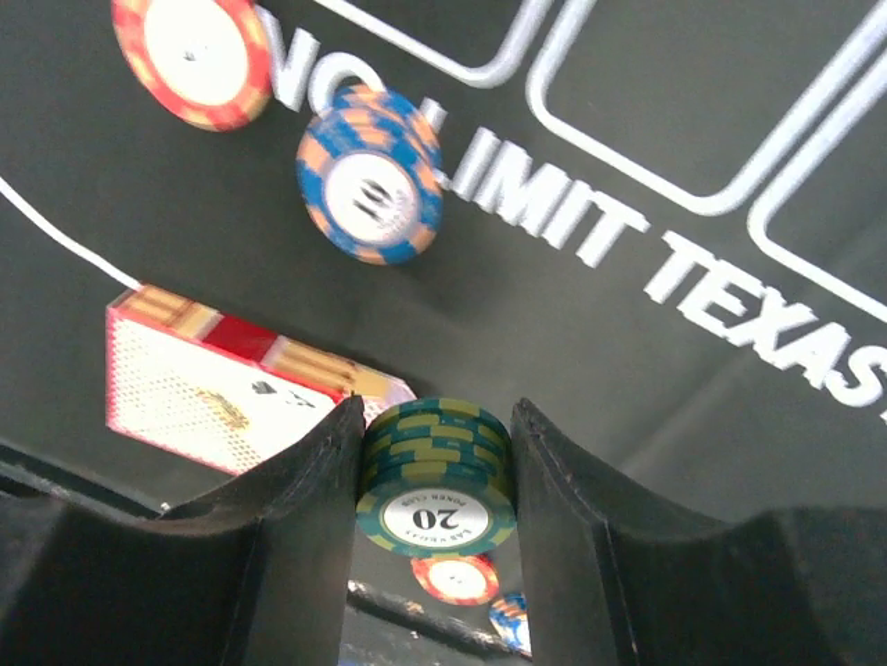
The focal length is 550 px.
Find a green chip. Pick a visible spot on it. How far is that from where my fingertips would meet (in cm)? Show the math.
Where the fingertips would meet: at (438, 411), depth: about 14.9 cm
Green chip: at (426, 509), depth: about 12.0 cm
Forward = object depth - fingertip depth = 12.0 - 14.9 = -2.9 cm
Right of the fingertips: about -0.3 cm
Down from the fingertips: about 1.8 cm
Straight-line distance = sqrt(forward^2 + right^2 + down^2) = sqrt((-2.9)^2 + (-0.3)^2 + 1.8^2) = 3.4 cm
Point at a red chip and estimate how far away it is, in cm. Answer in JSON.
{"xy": [460, 582], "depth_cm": 26.8}
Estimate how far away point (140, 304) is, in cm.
20.1
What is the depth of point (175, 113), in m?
0.16
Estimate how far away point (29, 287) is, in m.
0.22
